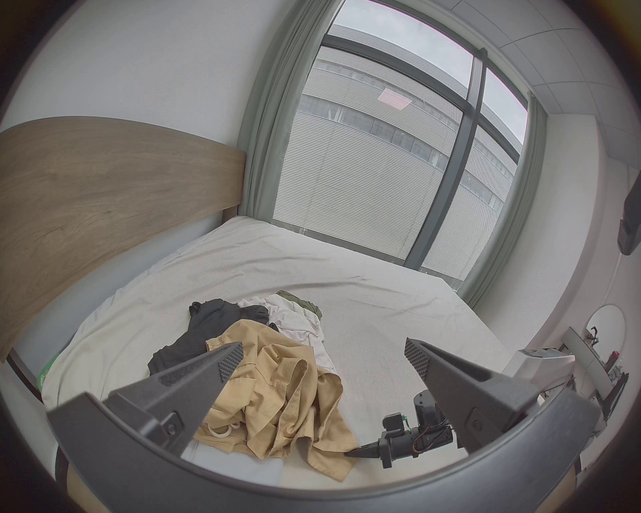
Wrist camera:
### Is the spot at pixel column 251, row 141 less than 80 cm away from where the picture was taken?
No

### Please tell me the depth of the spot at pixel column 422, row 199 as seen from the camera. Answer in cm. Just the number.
137.3

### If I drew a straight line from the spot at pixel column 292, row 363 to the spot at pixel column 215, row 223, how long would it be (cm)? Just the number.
109.1

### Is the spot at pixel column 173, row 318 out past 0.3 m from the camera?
Yes

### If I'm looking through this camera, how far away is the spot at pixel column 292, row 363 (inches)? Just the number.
11.9

